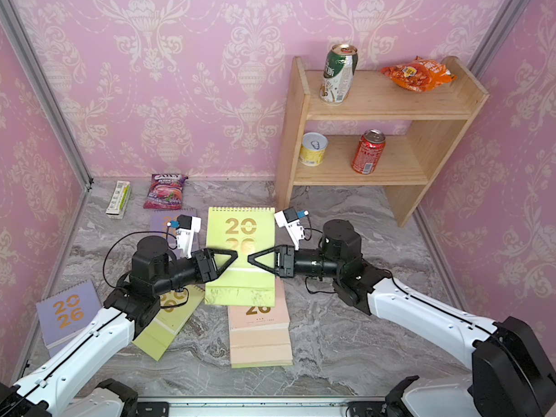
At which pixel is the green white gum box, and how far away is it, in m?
(117, 205), 1.095 m
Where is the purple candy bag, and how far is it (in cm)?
(165, 192), 114.6 cm
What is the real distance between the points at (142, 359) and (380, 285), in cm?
59.5
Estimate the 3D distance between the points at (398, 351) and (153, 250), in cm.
67.2
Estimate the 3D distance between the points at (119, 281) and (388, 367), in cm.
67.8
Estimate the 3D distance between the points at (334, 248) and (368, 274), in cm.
8.1
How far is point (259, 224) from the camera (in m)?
0.740
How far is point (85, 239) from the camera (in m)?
1.070
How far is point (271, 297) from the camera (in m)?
0.717
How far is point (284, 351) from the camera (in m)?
0.830
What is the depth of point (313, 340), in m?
0.868
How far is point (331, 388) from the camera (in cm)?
80.0
